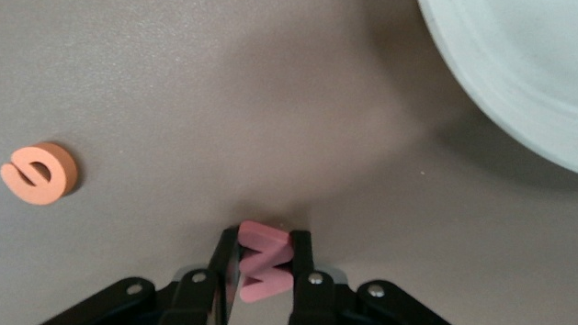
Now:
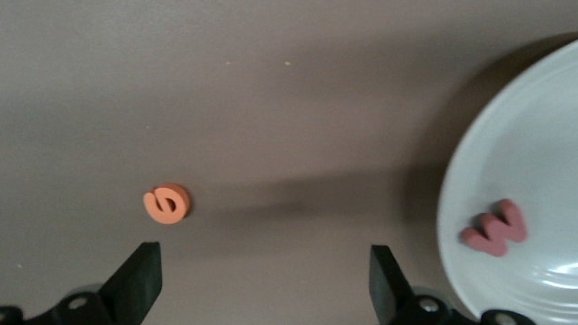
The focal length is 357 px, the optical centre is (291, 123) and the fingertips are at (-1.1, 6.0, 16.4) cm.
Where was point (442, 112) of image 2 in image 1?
out of view
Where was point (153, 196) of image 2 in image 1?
[12, 164]
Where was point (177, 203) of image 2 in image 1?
[52, 169]
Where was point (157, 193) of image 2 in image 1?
[16, 156]
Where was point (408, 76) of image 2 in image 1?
out of view
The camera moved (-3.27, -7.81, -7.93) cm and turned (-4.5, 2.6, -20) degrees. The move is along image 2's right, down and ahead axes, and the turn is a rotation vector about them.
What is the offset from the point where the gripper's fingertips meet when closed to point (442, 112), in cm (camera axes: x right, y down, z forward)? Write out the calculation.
Same point in image 1: out of view, so can't triangulate
Depth ~ 19.9 cm
Right of the camera = (x - centre x) * depth / focal length = (442 - 291) * 19.9 / 357 = 8.4 cm
Down from the camera = (y - centre y) * depth / focal length = (112 - 123) * 19.9 / 357 = -0.6 cm
From the fingertips = (right, down, depth) - fingertips = (8.4, -0.6, 19.9) - (-1.1, 6.0, 16.4) = (9.5, -6.6, 3.5) cm
Between the fingers? no
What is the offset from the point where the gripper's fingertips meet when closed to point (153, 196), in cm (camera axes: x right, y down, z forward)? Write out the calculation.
Same point in image 1: (12, 164)
Lens distortion: small
With the camera's turn undone = (12, 164) rotated by (4.5, -2.6, 20) degrees = (-8, 33)
Parallax in y = 33 - 196 = -163 px
Pixels from centre = 33 - 123 = -90 px
Depth = (focal length * move down - pixels from centre * move ahead) / parallax = (357 * (-7.81) - (-90) * (-7.93)) / (-163) = (-2788.17 - 713.7) / (-163) = -3501.87 / (-163) = 21.5 cm
Right of the camera = (x - centre x) * depth / focal length = (153 - 291) * 21.5 / 357 = -8.3 cm
Down from the camera = (y - centre y) * depth / focal length = (196 - 123) * 21.5 / 357 = 4.4 cm
From the fingertips = (right, down, depth) - fingertips = (-8.3, 4.4, 21.5) - (-1.1, 6.0, 16.4) = (-7.2, -1.6, 5.1) cm
Between the fingers? no
